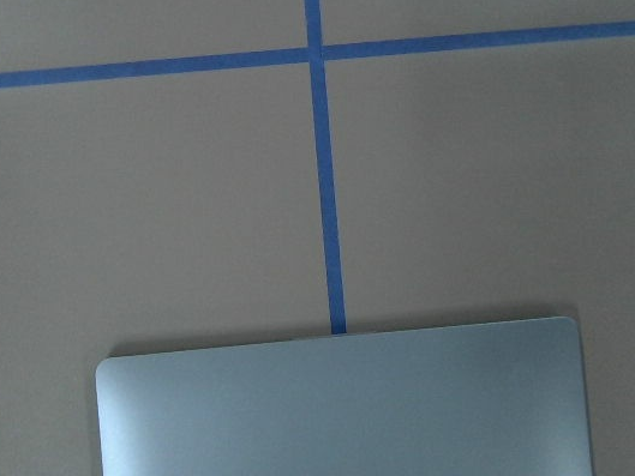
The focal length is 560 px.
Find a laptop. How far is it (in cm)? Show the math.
Position in the image: (473, 398)
Edges: (97, 396), (585, 396)
Apparent size = 585 − 97 = 488 px
Physical size ≈ 29.8 cm
Depth = focal length × physical size / apparent size = 560 × 29.8 / 488 = 34.2 cm
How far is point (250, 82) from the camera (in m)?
0.356
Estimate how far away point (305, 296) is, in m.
0.352
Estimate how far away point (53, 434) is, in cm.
35.1
